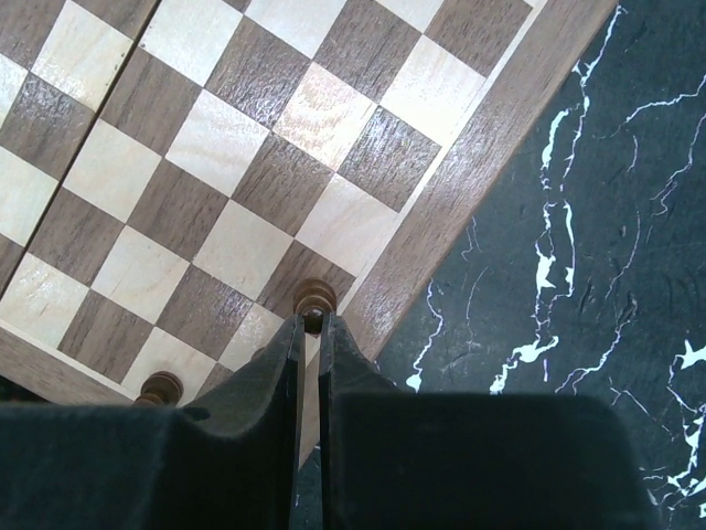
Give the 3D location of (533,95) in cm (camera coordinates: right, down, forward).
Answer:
(7.0, -6.5, 18.7)

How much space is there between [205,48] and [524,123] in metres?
0.12

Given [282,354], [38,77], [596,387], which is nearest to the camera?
[282,354]

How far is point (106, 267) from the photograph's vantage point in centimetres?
18.8

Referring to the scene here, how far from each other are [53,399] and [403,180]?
0.17m

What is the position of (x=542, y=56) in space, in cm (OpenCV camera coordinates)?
(7.2, -7.9, 18.5)

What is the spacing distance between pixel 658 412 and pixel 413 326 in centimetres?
13.1

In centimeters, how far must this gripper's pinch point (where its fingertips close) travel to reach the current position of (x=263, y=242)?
5.5

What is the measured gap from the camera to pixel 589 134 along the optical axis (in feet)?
0.70

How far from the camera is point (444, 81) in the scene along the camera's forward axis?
0.603ft

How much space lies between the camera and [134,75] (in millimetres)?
177

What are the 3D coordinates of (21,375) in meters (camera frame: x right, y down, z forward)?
(-0.138, 0.046, 0.193)

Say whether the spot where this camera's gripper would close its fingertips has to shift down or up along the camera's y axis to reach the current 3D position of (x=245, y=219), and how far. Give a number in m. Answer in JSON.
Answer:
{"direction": "up", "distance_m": 0.037}

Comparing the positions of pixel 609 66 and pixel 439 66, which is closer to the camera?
pixel 439 66

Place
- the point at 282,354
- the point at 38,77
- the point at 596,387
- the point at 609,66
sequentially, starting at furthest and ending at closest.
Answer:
1. the point at 596,387
2. the point at 609,66
3. the point at 38,77
4. the point at 282,354

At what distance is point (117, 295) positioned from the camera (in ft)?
0.62

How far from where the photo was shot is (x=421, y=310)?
0.22 meters

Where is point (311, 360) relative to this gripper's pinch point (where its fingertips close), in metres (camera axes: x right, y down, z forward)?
(-0.005, 0.020, 0.048)

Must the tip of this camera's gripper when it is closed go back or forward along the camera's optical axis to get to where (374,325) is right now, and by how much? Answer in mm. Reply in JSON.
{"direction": "forward", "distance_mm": 50}

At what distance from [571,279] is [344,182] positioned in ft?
0.39

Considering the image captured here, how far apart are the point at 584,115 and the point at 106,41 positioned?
0.650 ft

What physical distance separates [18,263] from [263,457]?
0.568 feet

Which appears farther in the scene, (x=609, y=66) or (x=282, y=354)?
(x=609, y=66)

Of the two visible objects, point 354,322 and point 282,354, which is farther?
point 354,322

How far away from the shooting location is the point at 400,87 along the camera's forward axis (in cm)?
18.3

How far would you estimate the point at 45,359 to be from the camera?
0.19m

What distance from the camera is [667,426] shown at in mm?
239
